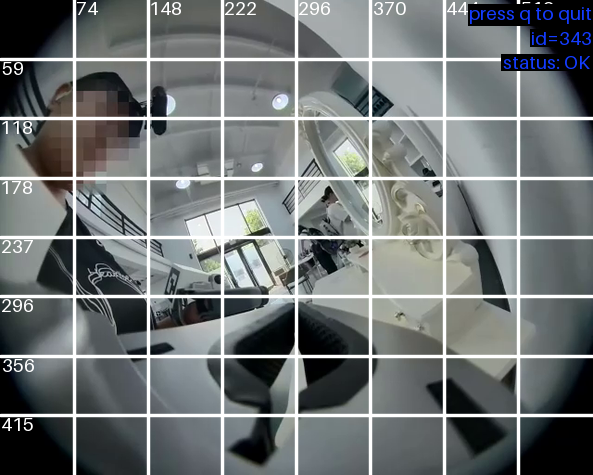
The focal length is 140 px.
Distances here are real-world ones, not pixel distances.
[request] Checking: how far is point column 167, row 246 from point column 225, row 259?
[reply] 2.31m
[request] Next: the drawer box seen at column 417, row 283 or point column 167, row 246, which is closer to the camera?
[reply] the drawer box seen at column 417, row 283
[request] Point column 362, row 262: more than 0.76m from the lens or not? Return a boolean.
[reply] false
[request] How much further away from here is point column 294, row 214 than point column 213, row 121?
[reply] 3.32m
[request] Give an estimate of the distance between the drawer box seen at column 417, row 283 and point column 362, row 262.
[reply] 0.35m
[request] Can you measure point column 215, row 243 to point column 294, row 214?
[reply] 3.67m
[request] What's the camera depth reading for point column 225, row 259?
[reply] 5.22m
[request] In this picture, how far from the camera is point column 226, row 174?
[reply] 4.81m
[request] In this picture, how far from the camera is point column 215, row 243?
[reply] 5.18m
